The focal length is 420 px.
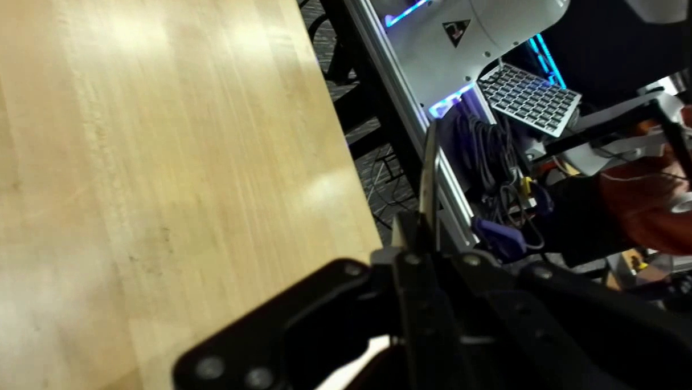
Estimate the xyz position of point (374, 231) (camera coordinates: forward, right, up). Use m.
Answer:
(0.305, 0.021, -0.027)

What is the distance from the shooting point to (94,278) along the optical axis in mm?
168

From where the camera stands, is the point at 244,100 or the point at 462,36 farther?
the point at 462,36

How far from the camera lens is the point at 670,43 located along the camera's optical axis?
0.911m

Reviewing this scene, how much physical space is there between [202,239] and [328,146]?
128mm

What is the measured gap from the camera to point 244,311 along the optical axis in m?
0.209

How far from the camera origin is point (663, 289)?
68.42 inches

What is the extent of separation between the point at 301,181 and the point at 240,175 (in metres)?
0.046

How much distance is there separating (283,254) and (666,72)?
107.4 centimetres

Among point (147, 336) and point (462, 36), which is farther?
point (462, 36)

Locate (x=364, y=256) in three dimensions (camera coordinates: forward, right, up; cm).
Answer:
(28.8, 1.3, -4.3)

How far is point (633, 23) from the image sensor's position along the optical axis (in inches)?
36.77

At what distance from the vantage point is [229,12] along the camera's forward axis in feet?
0.925

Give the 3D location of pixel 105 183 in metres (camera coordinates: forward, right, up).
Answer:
(0.185, -0.106, 0.005)

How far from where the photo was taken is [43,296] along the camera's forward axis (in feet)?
0.507

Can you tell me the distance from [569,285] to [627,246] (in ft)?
4.582

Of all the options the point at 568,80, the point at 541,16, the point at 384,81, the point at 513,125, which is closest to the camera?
the point at 541,16

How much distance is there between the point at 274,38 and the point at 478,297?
258 mm

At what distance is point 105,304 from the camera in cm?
16.8

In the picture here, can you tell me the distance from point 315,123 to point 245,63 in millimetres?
63

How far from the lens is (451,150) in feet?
2.269

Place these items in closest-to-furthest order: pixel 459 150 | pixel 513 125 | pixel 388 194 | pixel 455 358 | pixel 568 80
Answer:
pixel 455 358
pixel 459 150
pixel 513 125
pixel 568 80
pixel 388 194

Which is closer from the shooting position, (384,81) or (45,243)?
(45,243)
